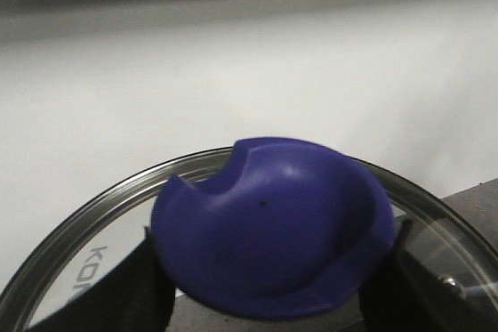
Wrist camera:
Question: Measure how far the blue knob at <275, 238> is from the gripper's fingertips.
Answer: 10 millimetres

